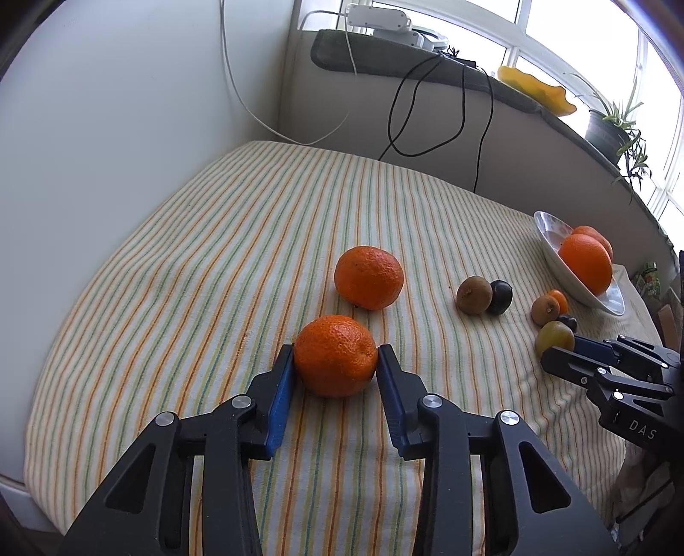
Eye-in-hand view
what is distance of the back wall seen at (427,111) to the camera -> 36.4 cm
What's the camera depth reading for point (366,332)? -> 10.9 cm
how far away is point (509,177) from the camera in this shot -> 41.6 cm
